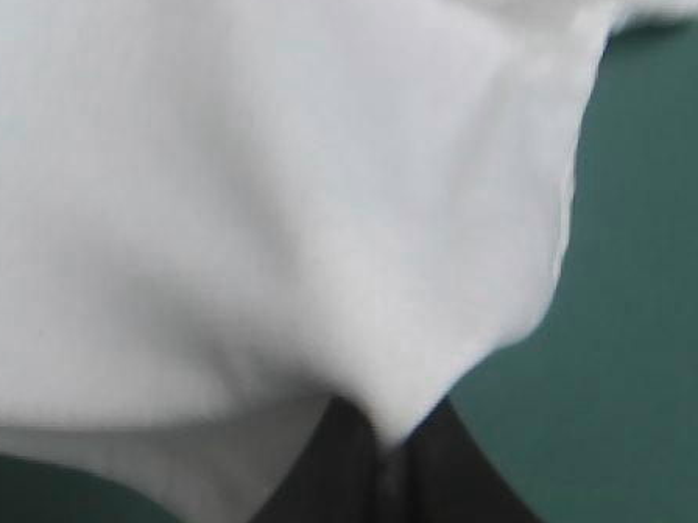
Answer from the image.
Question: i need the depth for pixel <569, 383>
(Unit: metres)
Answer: 0.365 metres.

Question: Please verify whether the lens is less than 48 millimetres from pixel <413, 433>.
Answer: No.

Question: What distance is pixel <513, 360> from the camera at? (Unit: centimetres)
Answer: 36.4 centimetres.

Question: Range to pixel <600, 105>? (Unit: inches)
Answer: 15.4 inches.

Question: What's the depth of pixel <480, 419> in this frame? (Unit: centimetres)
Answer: 36.1 centimetres.

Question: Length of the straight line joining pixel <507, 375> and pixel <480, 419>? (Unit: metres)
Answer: 0.024 metres.

